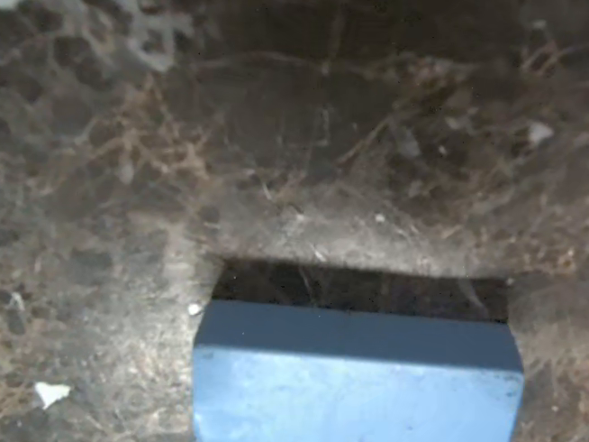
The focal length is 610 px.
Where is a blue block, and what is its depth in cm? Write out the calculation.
Pixel: (350, 397)
Opposite edges: (193, 383), (517, 410)
Size in the image = sqrt((517 - 193)^2 + (410 - 383)^2) = 325 px
Real size: about 6.0 cm
Distance from the camera = focal length * real size / size in the image = 610 * 6.0 / 325 = 11.3 cm
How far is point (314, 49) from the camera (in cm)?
10.1
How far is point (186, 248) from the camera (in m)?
0.116
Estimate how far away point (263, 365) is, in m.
0.109
